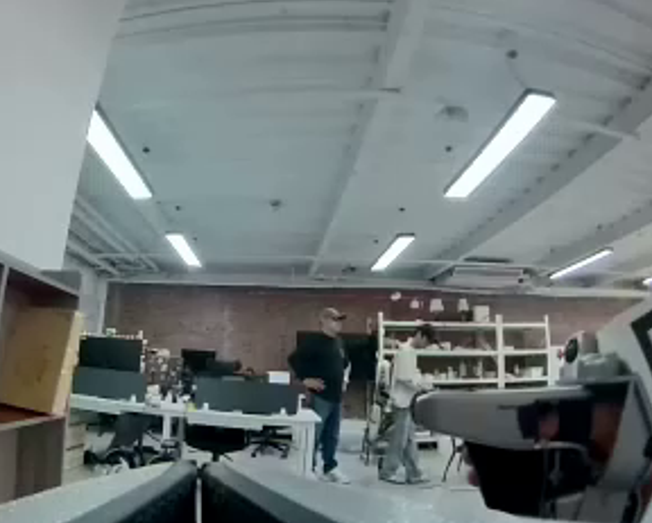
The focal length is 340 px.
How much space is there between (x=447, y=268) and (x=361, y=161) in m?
3.246

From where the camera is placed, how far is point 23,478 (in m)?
0.472

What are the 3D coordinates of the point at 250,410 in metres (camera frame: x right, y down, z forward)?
(-0.545, 1.184, 2.513)

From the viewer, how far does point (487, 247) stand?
5106mm

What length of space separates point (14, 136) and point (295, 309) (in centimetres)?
468.1

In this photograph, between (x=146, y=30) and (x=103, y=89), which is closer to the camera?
(x=146, y=30)

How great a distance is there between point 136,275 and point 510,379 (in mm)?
6220

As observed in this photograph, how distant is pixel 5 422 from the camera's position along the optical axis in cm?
35.3

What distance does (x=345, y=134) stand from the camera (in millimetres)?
2767

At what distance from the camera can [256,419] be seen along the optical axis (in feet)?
7.980

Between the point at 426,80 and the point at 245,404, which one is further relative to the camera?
the point at 245,404

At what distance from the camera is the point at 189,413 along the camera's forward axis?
2.370 m

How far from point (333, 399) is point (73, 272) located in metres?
3.254

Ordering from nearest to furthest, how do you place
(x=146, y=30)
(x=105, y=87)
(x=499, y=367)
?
(x=146, y=30) → (x=105, y=87) → (x=499, y=367)

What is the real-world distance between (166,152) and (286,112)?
1094 millimetres

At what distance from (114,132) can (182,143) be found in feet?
2.874

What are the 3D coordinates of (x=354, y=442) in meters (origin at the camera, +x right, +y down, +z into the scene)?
(0.523, 2.531, 4.646)

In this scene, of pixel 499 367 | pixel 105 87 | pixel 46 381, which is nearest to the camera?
pixel 46 381

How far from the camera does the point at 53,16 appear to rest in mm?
623

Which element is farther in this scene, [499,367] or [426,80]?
[499,367]

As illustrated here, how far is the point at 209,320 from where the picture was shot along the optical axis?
4.733 metres

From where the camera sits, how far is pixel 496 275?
5.803m

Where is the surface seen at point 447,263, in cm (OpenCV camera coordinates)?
(176.6, 1.8, 522.6)
